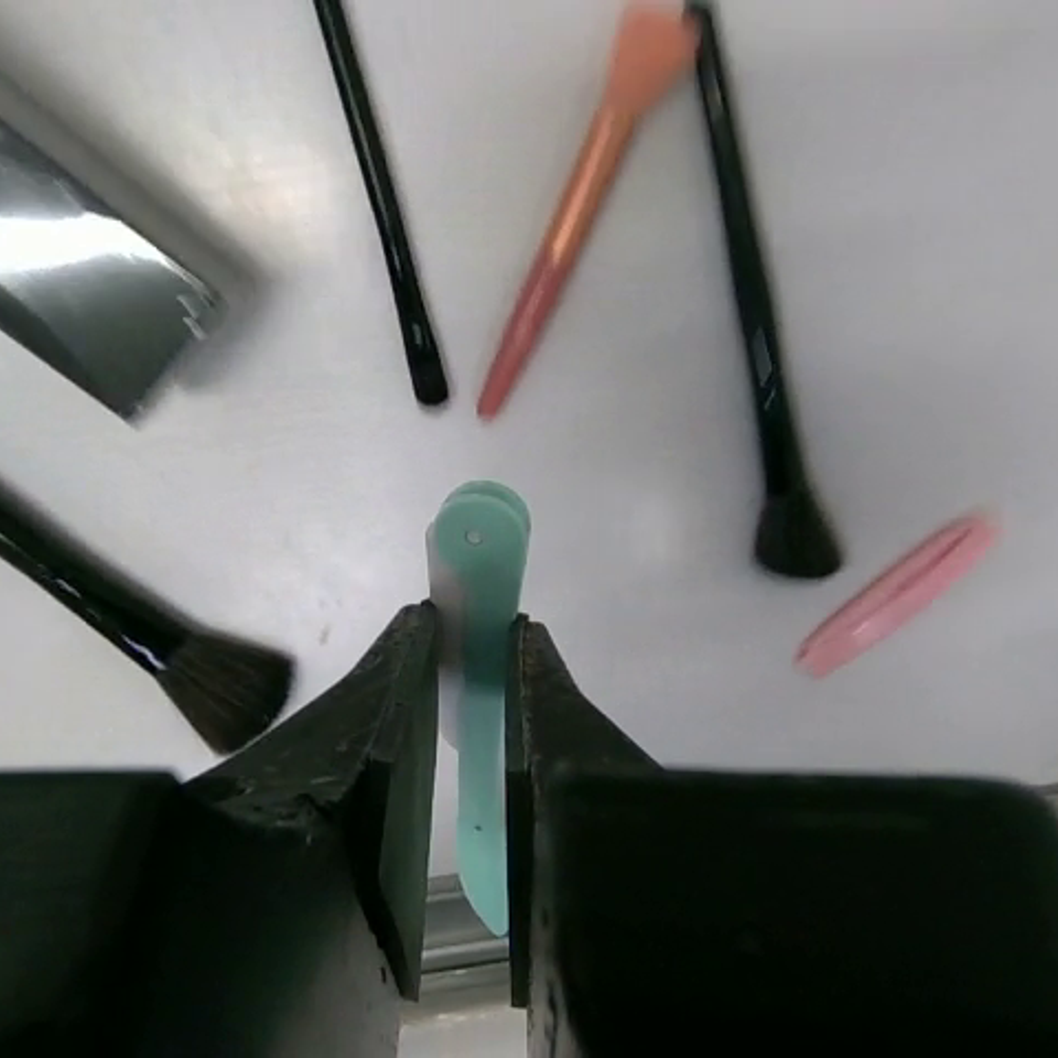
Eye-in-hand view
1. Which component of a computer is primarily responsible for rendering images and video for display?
The graphics processing unit (GPU)
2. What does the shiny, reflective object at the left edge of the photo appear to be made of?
Polished metal or a metallic-looking material
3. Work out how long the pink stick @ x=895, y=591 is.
8.1 centimeters
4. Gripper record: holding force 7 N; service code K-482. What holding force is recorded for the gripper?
7 N
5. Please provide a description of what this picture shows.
A dark two-jawed gripper holds a mint-green folding object above a pale surface on which several cosmetic brushes, a small pink object and a shiny silver object are lying.
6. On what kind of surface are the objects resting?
They are resting on a smooth, pale grey surface.
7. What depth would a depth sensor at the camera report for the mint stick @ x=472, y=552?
13.9 centimeters
